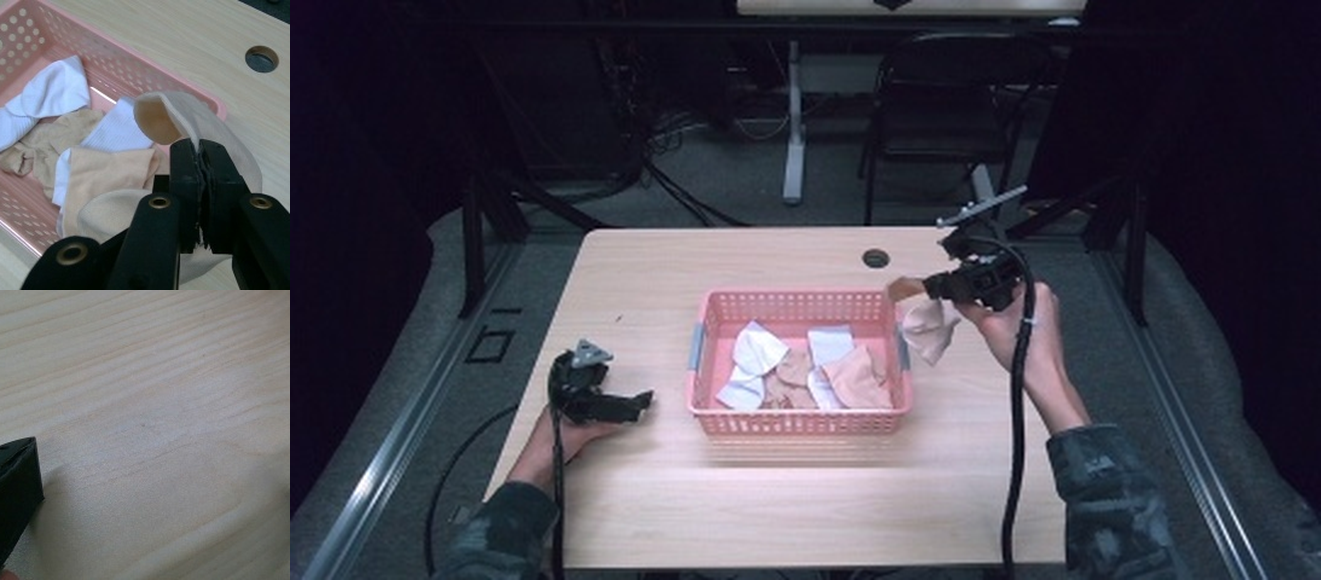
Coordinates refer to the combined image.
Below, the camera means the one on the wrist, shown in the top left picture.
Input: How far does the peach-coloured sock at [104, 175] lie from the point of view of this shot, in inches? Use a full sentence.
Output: Along the camera's viewing axis, the peach-coloured sock at [104, 175] is 11.4 inches out.
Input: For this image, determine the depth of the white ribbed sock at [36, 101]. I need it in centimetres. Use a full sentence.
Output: The white ribbed sock at [36, 101] appears at a camera distance of 34.3 centimetres.
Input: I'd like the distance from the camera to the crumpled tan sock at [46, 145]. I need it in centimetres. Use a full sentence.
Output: From the lens, the crumpled tan sock at [46, 145] is about 33.6 centimetres away.
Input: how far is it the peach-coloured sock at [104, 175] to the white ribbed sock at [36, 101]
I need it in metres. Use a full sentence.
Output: The straight-line distance between the peach-coloured sock at [104, 175] and the white ribbed sock at [36, 101] is 0.138 metres.
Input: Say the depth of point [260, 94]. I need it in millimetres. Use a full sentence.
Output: The z-distance from the camera to point [260, 94] is 348 millimetres.
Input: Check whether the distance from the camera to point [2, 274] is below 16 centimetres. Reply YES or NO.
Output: NO
